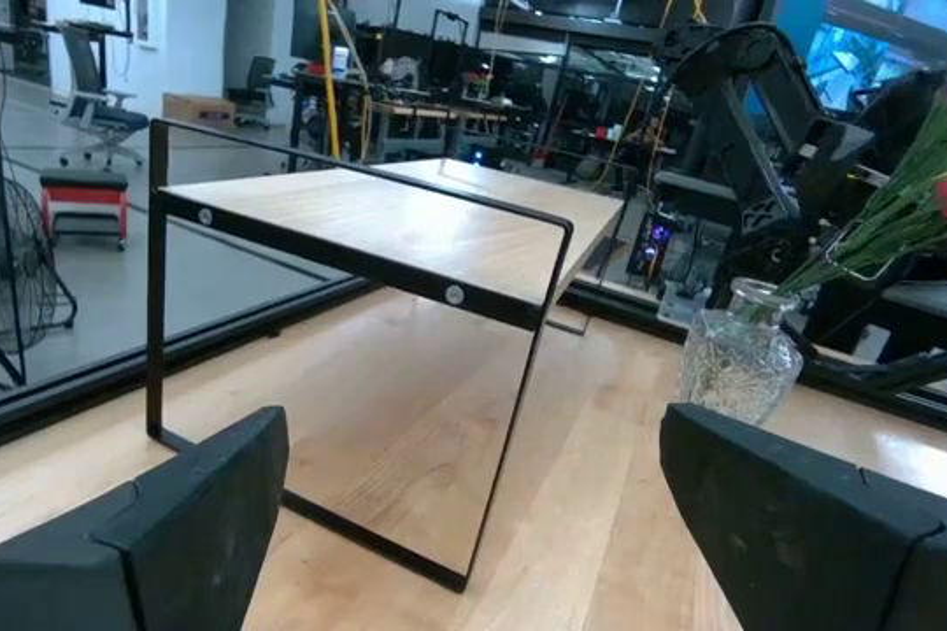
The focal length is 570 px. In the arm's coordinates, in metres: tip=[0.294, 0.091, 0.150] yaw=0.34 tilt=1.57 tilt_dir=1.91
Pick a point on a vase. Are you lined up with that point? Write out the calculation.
Vase: pixel (740, 361)
Where the gripper would land if lowered vertically: below the picture
Offset right in the picture ≈ 0.223 m
Offset up in the picture ≈ 0.250 m
Picture right, in the arm's axes = (cos(yaw), sin(yaw)) = (cos(0.34), sin(0.34)) = (0.943, 0.333)
Picture up, in the arm's axes = (-sin(yaw), cos(yaw)) = (-0.333, 0.943)
Move = offset right * picture right + offset up * picture up = 0.223 * (0.943, 0.333) + 0.250 * (-0.333, 0.943) = (0.127, 0.310) m
Target = tip + move = (0.294, 0.091) + (0.127, 0.310) = (0.421, 0.401) m
Distance to move = sqrt(0.127^2 + 0.310^2) = 0.335 m
Lined up (within 0.02 m)? 0.335 >= 0.02, so no
